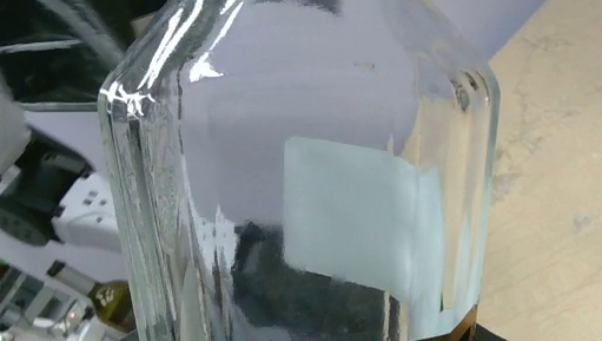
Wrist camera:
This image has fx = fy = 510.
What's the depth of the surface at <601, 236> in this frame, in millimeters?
roughly 372 mm
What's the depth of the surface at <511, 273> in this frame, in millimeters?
roughly 425 mm
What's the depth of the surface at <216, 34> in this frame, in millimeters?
roughly 78 mm
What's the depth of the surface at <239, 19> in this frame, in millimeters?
roughly 79 mm
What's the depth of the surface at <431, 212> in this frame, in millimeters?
roughly 81 mm
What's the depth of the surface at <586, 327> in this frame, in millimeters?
roughly 339 mm
